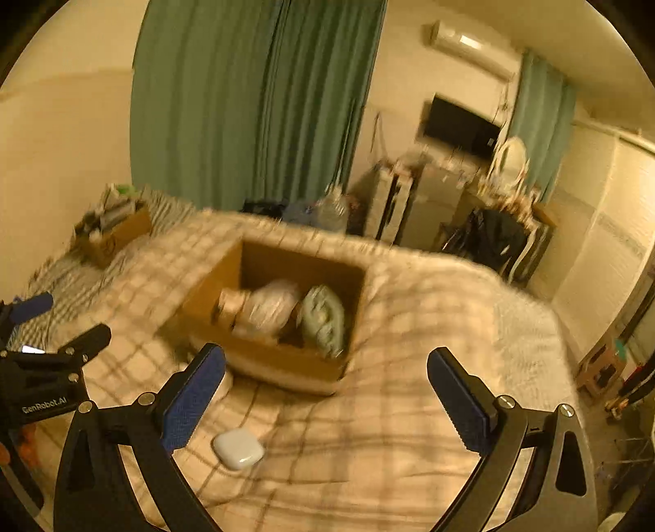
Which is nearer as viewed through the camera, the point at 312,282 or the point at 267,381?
the point at 267,381

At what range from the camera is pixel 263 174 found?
2.261 m

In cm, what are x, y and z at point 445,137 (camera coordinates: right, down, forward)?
(105.1, -121.7, 183.7)

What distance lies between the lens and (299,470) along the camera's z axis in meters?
0.196

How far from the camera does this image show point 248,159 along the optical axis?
2041mm

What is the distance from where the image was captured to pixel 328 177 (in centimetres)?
227.5

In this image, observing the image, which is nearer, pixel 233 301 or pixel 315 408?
pixel 315 408

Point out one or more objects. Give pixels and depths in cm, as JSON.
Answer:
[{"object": "small white case", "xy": [238, 448], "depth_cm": 21.7}]

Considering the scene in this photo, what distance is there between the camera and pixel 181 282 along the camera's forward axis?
400mm

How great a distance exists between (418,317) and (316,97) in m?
2.211

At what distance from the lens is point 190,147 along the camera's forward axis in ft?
3.689

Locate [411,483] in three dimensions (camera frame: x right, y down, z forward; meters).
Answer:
(0.076, 0.190, 0.161)

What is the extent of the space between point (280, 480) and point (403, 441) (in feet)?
0.433

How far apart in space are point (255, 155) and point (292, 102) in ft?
2.012

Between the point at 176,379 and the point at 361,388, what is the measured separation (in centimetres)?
28.2

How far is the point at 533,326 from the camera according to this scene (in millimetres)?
477

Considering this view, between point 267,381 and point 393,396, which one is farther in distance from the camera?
point 267,381

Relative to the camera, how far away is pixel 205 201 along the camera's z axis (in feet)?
4.918
